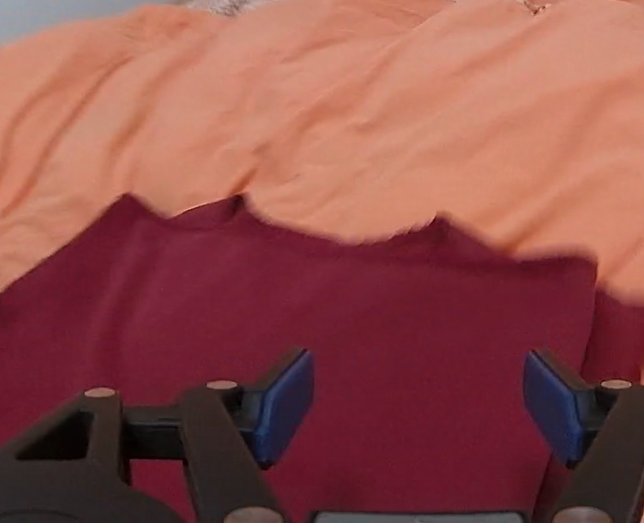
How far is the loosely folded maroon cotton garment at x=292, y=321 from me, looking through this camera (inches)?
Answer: about 12.5in
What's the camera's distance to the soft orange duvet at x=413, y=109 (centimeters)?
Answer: about 47.2cm
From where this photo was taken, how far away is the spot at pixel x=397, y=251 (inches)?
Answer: about 13.6in
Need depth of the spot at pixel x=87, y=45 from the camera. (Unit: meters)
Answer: about 0.796m
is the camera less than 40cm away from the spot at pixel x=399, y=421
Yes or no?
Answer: yes
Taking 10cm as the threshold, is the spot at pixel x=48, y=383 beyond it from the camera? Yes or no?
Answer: yes
